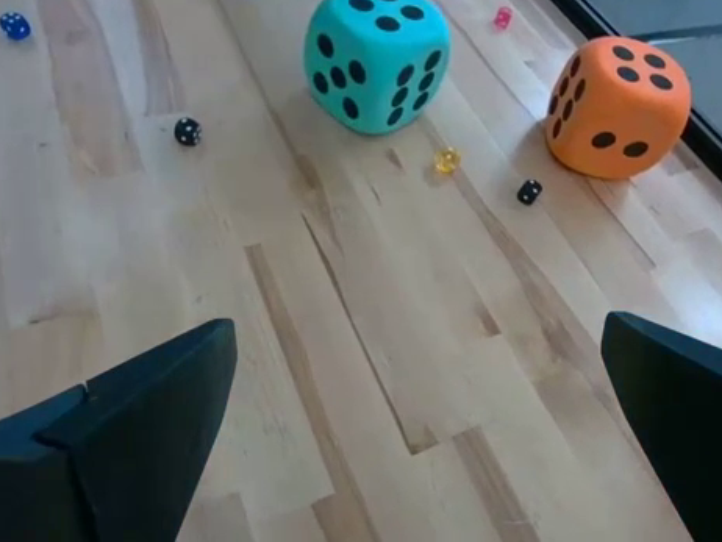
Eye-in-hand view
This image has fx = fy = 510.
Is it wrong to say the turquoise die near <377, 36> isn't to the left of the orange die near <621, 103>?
yes
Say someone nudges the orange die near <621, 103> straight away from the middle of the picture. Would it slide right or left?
right
